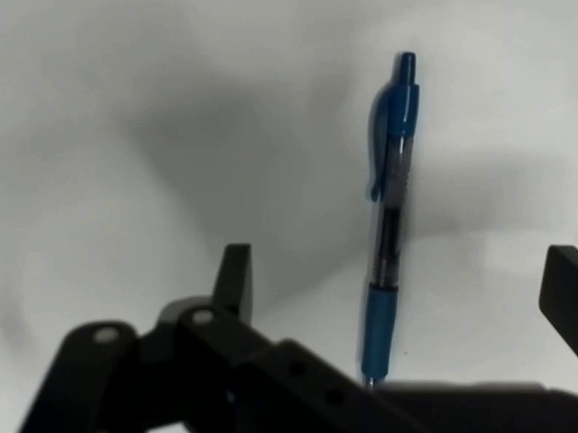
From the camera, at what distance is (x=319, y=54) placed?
0.638 feet

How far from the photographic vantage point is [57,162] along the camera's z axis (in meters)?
0.206

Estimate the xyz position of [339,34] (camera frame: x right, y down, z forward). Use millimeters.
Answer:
(18, -66, 193)

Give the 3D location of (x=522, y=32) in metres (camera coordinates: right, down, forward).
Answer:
(0.084, -0.066, 0.192)

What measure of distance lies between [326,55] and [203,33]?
45 millimetres

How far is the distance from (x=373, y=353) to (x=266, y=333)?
4.4 centimetres

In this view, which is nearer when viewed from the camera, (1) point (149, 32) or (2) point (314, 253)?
(1) point (149, 32)

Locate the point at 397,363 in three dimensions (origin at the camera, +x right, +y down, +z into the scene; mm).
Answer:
(45, 62, 228)

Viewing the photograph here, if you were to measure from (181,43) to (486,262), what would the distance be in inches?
5.67

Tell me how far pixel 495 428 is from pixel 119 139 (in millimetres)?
164

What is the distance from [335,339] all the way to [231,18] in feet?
0.434

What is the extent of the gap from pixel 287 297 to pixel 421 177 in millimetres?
72

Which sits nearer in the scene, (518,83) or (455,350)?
(518,83)

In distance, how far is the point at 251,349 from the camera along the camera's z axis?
0.101 m

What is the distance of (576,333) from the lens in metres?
0.141

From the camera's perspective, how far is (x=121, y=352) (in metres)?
0.104

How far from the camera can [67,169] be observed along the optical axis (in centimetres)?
20.7

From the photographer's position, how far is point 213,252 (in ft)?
0.707

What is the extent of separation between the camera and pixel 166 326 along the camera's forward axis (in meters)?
0.121

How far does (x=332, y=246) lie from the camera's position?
0.703 ft

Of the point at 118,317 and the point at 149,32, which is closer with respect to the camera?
the point at 149,32
